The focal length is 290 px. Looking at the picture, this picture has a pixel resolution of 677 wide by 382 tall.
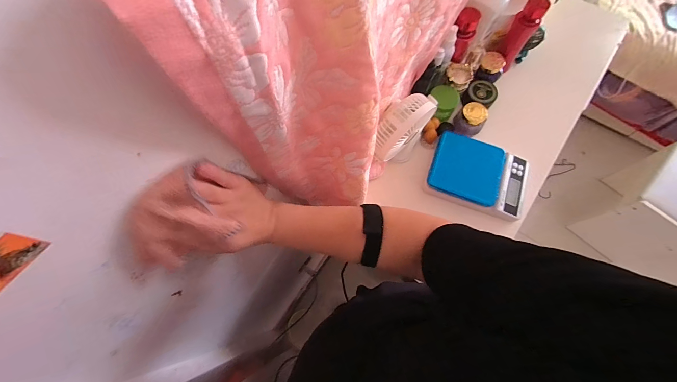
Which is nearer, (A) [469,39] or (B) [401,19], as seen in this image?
(B) [401,19]

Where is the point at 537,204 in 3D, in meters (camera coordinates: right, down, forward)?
(0.936, 0.061, 1.368)

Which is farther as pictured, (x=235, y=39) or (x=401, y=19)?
(x=401, y=19)

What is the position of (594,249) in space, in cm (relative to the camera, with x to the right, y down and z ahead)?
(114.9, 26.2, 130.5)

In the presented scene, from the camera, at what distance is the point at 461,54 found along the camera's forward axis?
27.47 inches

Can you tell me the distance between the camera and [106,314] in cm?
29.1

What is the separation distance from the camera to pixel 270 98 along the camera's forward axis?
9.53 inches

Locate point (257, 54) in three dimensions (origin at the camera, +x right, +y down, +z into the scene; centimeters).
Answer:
(-5.5, -9.2, 19.7)

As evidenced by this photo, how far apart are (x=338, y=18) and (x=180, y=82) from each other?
0.136 m

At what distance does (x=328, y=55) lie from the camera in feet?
0.869

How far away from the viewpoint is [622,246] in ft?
3.921

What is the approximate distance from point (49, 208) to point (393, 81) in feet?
1.526

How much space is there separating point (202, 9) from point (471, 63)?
70.0 cm

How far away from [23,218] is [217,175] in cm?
14.4

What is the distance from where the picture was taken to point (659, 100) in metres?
1.216

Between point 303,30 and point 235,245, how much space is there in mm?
239

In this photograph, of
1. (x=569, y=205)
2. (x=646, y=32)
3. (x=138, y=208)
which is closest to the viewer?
(x=138, y=208)

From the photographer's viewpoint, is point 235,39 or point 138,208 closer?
point 235,39

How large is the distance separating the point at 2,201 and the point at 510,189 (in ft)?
2.429

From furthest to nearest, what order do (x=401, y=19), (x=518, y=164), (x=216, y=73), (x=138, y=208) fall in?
(x=518, y=164) → (x=401, y=19) → (x=138, y=208) → (x=216, y=73)

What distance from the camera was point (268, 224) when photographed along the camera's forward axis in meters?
0.366

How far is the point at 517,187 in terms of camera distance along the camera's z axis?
643mm

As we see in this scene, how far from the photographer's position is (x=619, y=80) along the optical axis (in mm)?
1253
